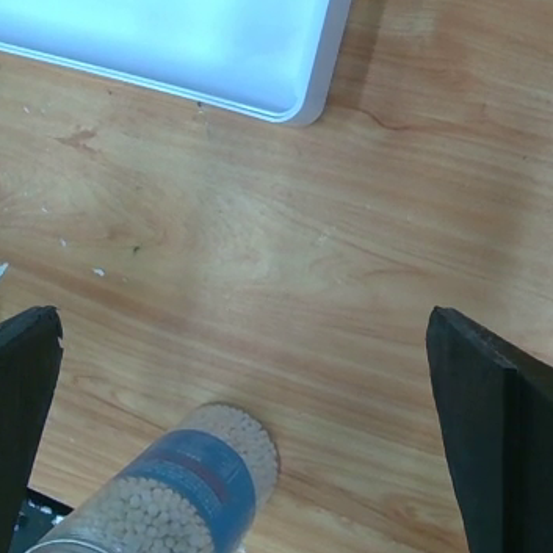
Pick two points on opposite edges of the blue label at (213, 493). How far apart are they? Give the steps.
Real size ~ 5.2 cm
Edges: (155, 443), (248, 524)
Apparent size = sqrt((248 - 155)**2 + (524 - 443)**2) = 123 px
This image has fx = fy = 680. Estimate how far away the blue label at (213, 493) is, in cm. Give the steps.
Distance from the camera = focal length * real size / apparent size = 680 * 5.2 / 123 = 28.7 cm
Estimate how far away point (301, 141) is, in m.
0.32
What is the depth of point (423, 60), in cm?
30.1
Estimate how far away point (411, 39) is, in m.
0.30
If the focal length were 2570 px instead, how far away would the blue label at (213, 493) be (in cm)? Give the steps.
Distance from the camera = focal length * real size / apparent size = 2570 * 5.2 / 123 = 108.7 cm
